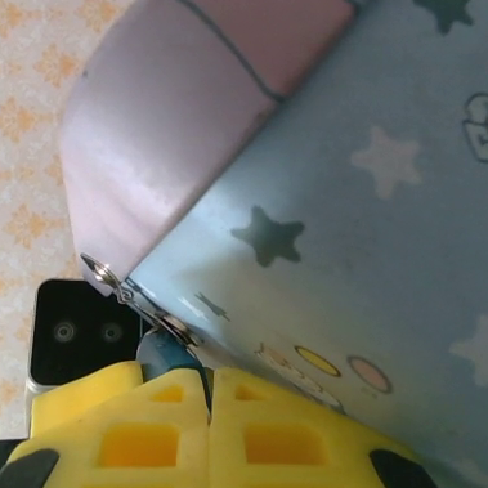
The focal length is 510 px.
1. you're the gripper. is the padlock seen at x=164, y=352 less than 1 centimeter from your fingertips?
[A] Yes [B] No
[B] No
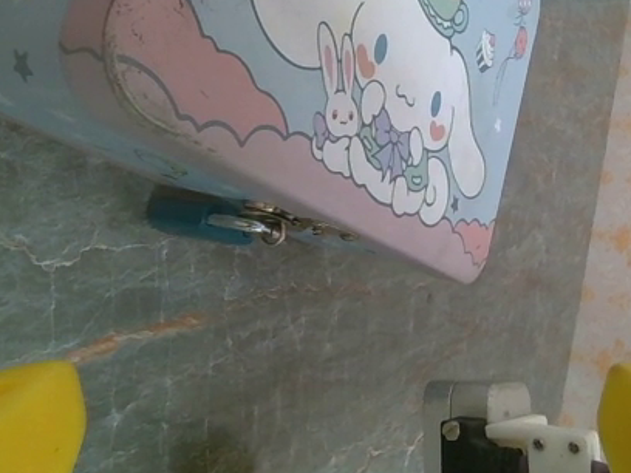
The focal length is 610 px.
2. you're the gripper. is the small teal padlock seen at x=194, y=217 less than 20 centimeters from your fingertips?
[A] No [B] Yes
[B] Yes
